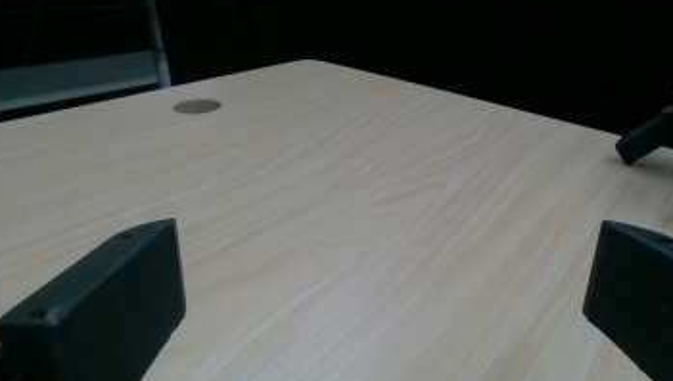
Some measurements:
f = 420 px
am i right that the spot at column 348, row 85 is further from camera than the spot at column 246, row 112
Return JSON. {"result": true}
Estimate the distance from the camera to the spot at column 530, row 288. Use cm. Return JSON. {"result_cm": 21.5}
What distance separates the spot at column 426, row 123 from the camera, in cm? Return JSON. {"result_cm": 42.0}
